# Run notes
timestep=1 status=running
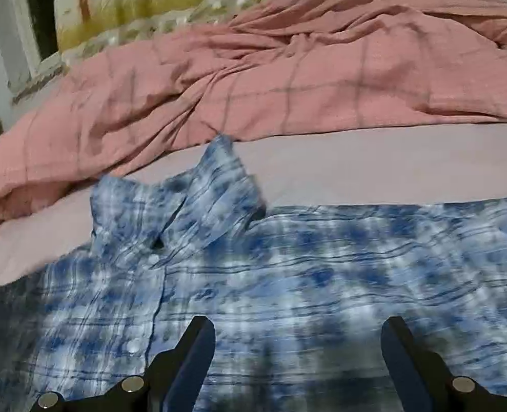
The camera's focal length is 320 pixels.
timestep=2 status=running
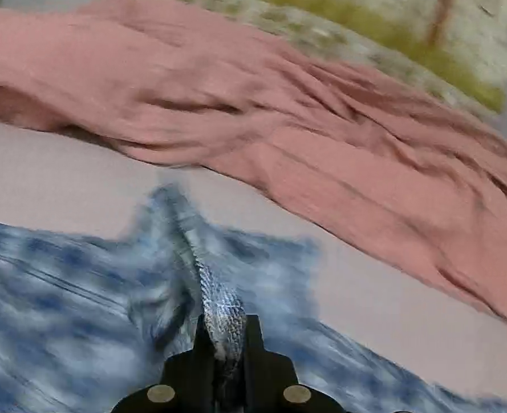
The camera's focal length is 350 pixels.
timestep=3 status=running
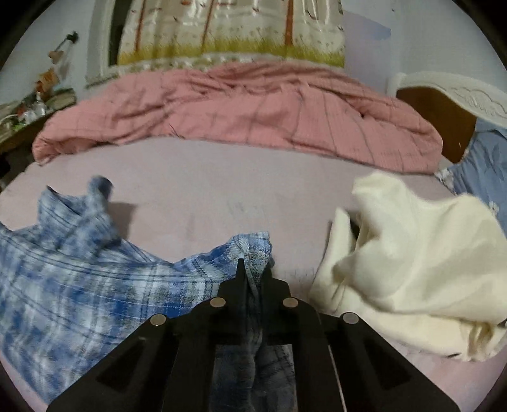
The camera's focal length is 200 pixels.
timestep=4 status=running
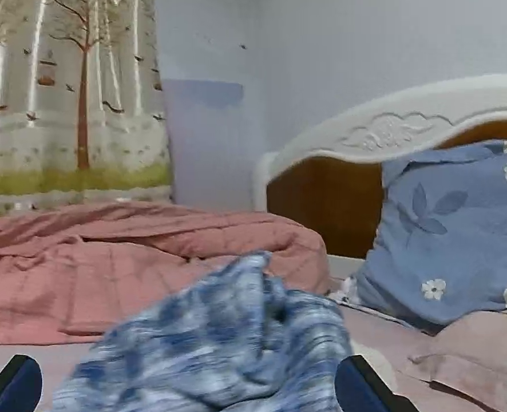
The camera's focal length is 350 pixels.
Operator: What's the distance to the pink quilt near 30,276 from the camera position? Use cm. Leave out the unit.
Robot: 56.9
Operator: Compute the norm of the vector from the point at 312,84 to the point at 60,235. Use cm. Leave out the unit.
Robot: 104.0
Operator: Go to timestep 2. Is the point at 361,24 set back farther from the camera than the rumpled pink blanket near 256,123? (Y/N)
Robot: Y
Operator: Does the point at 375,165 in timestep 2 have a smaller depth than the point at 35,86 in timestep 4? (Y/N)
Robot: Y
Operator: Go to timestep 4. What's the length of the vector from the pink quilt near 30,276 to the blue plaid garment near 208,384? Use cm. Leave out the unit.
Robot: 56.7
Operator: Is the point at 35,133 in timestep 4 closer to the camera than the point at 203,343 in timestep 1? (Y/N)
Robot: N
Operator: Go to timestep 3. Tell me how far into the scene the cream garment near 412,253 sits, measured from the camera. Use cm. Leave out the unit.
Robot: 11.2
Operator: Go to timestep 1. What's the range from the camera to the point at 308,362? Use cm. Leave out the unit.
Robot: 16.2
